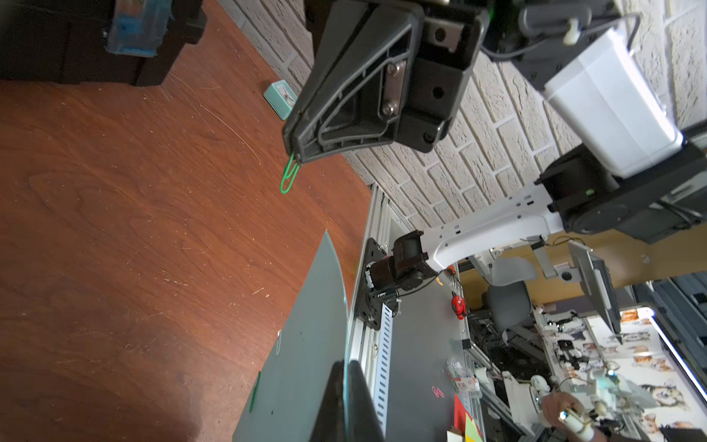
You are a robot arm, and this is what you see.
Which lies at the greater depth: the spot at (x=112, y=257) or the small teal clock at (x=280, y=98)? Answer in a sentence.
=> Looking at the spot at (x=112, y=257) and the small teal clock at (x=280, y=98), the one further back is the small teal clock at (x=280, y=98).
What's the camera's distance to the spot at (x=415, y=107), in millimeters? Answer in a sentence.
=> The depth of the spot at (x=415, y=107) is 162 millimeters.
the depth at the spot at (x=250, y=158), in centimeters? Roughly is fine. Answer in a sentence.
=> Measured from the camera, the spot at (x=250, y=158) is 41 centimeters away.
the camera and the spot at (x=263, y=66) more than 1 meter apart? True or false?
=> False
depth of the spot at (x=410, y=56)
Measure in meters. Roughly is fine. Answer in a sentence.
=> The spot at (x=410, y=56) is at a depth of 0.14 meters.
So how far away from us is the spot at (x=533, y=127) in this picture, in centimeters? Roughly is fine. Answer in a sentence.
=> The depth of the spot at (x=533, y=127) is 57 centimeters.
